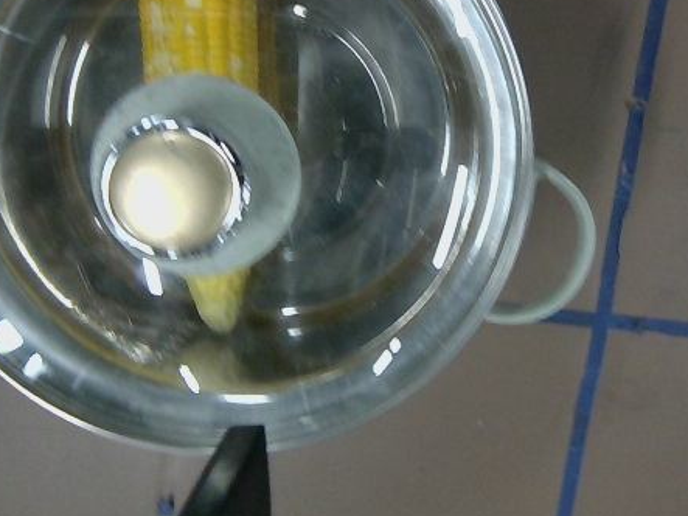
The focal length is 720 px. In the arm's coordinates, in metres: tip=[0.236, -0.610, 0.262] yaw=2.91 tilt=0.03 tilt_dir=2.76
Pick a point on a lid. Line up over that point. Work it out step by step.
Lid: at (230, 140)
Where the gripper would land: (449, 283)
Error right in the picture ≈ -0.072 m
Error up in the picture ≈ 0.064 m
Picture right, in the arm's axes = (cos(yaw), sin(yaw)) = (cos(2.91), sin(2.91)) = (-0.973, 0.230)
Picture up, in the arm's axes = (-sin(yaw), cos(yaw)) = (-0.230, -0.973)
Move = error right · picture right + error up · picture up = -0.072 · (-0.973, 0.230) + 0.064 · (-0.230, -0.973) = (0.055, -0.079) m
New position = tip + move = (0.236, -0.610) + (0.055, -0.079) = (0.291, -0.689) m
Length of the move = √(0.055² + (-0.079)²) = 0.096 m
Lined up to begin with (within 0.02 m)? 0.096 ≥ 0.02, so no
